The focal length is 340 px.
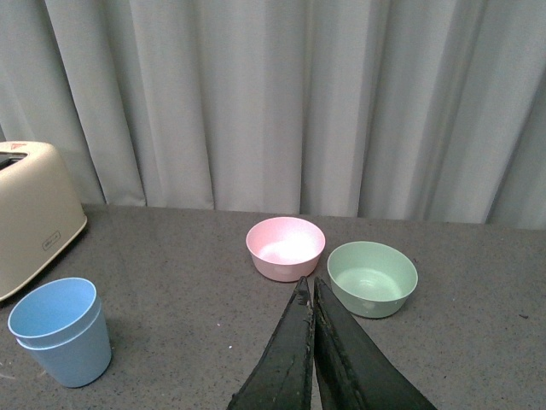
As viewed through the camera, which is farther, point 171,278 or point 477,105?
point 477,105

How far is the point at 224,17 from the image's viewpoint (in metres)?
0.499

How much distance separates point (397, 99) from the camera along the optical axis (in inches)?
22.38

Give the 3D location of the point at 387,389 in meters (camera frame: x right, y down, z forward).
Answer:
(0.021, 0.032, 0.061)

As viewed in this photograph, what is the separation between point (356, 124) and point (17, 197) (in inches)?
20.29

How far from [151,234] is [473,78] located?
0.605m

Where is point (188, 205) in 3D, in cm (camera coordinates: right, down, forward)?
(-17.0, -0.7, 67.5)

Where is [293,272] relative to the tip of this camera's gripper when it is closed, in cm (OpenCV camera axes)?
(1.9, 6.5, 37.4)

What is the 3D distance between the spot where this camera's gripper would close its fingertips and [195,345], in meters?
0.351

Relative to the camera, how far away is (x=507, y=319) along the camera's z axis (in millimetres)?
436

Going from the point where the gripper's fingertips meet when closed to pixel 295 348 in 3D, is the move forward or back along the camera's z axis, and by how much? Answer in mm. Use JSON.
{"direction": "back", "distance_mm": 30}

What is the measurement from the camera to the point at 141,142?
24.42 inches

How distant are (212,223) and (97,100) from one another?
28.0 cm

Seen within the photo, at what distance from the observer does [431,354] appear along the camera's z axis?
39.4cm

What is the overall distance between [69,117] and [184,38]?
25.6 centimetres

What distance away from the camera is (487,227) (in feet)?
2.034

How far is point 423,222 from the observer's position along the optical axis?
63.6 centimetres

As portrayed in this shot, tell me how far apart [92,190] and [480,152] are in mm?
728

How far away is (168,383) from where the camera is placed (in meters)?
0.365

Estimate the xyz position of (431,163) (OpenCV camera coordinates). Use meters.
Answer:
(0.290, -0.084, 0.623)

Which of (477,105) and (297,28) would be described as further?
(477,105)

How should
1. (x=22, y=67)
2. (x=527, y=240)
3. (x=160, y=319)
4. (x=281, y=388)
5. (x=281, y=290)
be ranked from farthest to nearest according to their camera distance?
(x=527, y=240)
(x=22, y=67)
(x=281, y=290)
(x=160, y=319)
(x=281, y=388)

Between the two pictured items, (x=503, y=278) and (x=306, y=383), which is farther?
(x=503, y=278)

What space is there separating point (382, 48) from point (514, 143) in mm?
271

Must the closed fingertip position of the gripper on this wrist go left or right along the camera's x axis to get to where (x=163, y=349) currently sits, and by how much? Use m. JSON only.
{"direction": "left", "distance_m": 0.139}

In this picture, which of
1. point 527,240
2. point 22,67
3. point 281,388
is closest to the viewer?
point 281,388

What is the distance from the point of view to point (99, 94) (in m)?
0.546
